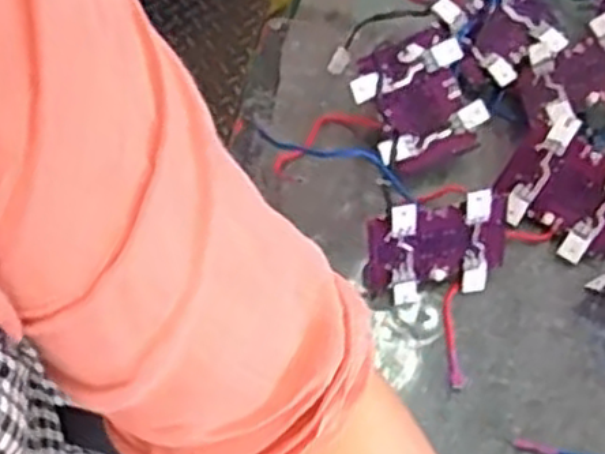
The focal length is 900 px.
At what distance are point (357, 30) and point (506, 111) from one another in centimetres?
14.3

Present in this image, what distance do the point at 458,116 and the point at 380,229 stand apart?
13.3 centimetres

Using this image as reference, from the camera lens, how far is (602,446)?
0.611 meters

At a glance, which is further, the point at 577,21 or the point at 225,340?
the point at 577,21

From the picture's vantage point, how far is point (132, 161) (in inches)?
9.79

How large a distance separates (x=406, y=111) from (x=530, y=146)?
9.6 centimetres

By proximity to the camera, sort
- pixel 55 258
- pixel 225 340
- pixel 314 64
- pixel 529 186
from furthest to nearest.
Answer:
pixel 314 64, pixel 529 186, pixel 225 340, pixel 55 258

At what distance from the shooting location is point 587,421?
0.621 metres

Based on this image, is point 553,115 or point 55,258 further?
point 553,115

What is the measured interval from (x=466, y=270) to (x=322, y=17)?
0.278 meters

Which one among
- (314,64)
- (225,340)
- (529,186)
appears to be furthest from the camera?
(314,64)

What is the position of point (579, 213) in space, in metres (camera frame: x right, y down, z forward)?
(0.203, -0.009, 0.674)

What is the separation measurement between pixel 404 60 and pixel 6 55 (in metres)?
0.521

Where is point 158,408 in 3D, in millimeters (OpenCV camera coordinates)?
(-51, 64, 310)

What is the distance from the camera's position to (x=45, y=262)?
24.0 cm

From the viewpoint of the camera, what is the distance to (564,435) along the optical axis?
0.617m

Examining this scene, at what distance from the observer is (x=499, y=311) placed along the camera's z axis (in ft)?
2.167

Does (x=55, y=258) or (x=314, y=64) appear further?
(x=314, y=64)

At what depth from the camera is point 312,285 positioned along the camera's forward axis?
0.328m

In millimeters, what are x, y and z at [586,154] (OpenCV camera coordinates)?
(206, -51, 671)

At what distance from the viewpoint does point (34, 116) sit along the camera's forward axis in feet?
0.704

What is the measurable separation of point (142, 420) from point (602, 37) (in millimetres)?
532

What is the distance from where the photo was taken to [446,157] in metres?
0.733
